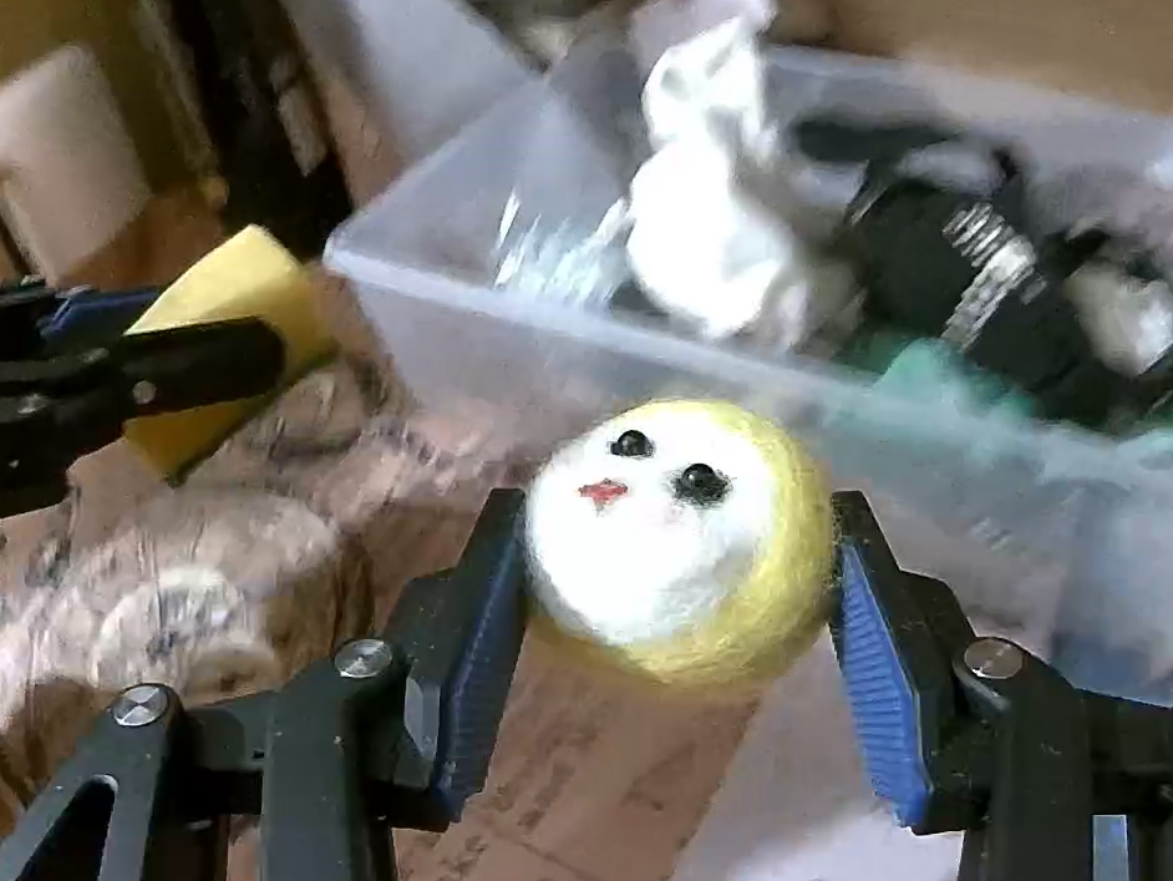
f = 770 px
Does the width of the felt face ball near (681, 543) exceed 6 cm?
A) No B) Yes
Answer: A) No
